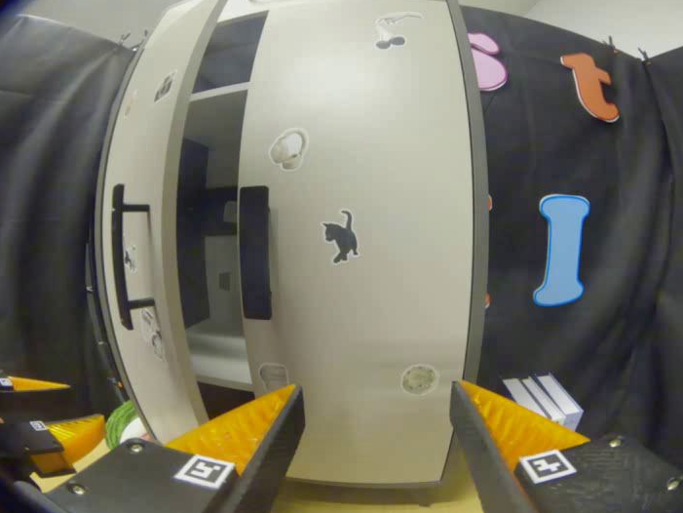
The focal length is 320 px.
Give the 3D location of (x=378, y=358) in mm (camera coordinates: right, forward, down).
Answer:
(39, 326, 128)

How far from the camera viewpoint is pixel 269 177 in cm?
32.4

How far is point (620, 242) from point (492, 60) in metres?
0.656

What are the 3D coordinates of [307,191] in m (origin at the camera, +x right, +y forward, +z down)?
(-0.037, 0.320, -0.077)

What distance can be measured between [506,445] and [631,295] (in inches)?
36.52

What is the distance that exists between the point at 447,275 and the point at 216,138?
55.3 cm

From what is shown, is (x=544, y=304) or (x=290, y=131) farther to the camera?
(x=544, y=304)

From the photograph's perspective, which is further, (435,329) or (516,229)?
(516,229)

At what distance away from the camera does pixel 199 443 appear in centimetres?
8.6

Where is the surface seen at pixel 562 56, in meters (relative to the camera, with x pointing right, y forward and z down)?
(0.604, 0.535, -0.659)

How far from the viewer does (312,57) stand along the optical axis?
0.309 meters

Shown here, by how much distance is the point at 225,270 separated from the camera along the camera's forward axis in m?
0.677

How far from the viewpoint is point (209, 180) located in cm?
64.5

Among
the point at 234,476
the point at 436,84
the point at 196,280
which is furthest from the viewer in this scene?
the point at 196,280

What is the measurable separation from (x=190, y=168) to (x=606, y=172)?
1017 mm

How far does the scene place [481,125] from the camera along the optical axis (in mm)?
298

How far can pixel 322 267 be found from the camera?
325mm

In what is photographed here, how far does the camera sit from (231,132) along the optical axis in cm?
55.3

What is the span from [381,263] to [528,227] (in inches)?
21.77

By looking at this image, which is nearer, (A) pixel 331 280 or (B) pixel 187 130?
(A) pixel 331 280

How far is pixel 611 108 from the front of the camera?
1.704 ft

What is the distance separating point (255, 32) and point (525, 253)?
0.808m

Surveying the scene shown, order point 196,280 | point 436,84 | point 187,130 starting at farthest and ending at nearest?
point 196,280
point 187,130
point 436,84
